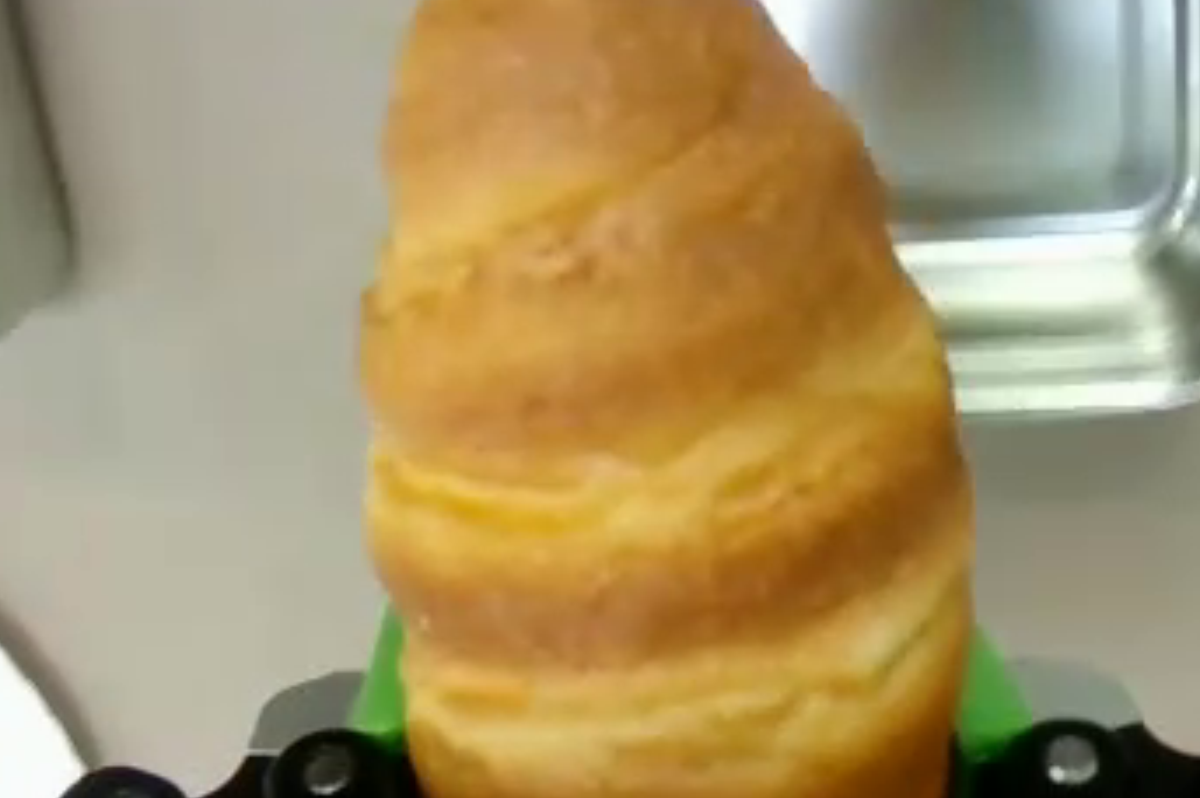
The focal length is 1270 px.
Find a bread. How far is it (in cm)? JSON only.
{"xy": [676, 505], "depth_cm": 9.3}
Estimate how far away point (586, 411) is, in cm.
9.3
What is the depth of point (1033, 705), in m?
0.112
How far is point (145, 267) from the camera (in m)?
0.338
